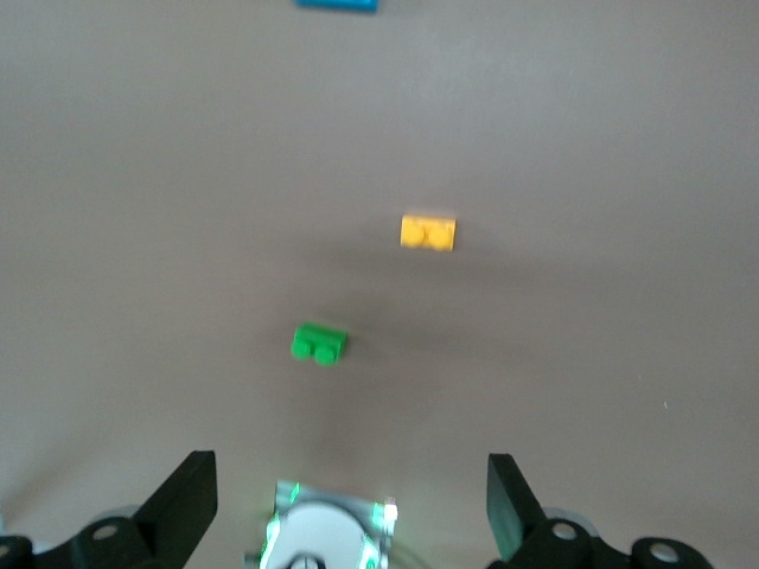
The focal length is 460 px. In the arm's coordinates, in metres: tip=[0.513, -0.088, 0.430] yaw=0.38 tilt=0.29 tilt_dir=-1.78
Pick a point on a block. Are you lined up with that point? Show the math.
Block: pixel (420, 231)
Spot straight below the gripper: (428, 236)
Gap right in the picture ≈ -0.010 m
Gap up in the picture ≈ 0.005 m
Picture right, in the arm's axes = (cos(yaw), sin(yaw)) = (cos(0.38), sin(0.38)) = (0.929, 0.371)
Picture up, in the arm's axes = (-sin(yaw), cos(yaw)) = (-0.371, 0.929)
Move = gap right × picture right + gap up × picture up = -0.010 × (0.929, 0.371) + 0.005 × (-0.371, 0.929) = (-0.011, 0.001) m
Target = tip + move = (0.513, -0.088) + (-0.011, 0.001) = (0.502, -0.087) m
Length of the move = √((-0.011)² + 0.001²) = 0.011 m
Lined up (within 0.02 m)? 0.011 < 0.02, so yes
